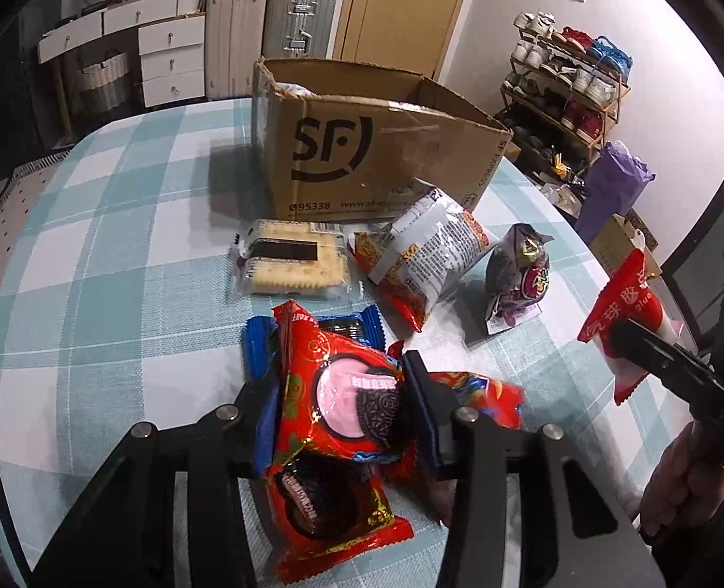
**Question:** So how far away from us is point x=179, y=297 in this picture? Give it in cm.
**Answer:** Its depth is about 19.8 centimetres.

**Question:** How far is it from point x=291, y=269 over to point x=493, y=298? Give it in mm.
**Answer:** It comes to 163 millimetres.

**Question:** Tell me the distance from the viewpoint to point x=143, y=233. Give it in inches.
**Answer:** Close to 8.7 inches.

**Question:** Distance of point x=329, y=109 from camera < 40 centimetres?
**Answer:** Yes.

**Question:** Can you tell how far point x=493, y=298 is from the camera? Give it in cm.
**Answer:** The camera is 23.0 centimetres from point x=493, y=298.

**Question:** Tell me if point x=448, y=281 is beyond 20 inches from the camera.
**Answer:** No.

